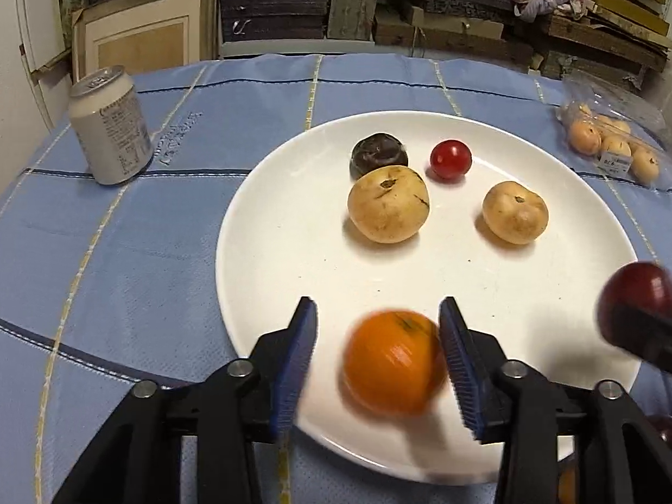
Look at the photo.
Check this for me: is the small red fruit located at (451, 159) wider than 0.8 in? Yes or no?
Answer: yes
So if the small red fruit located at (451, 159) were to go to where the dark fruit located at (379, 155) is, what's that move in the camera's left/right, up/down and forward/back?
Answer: left by 2 in, then up by 0 in, then back by 0 in
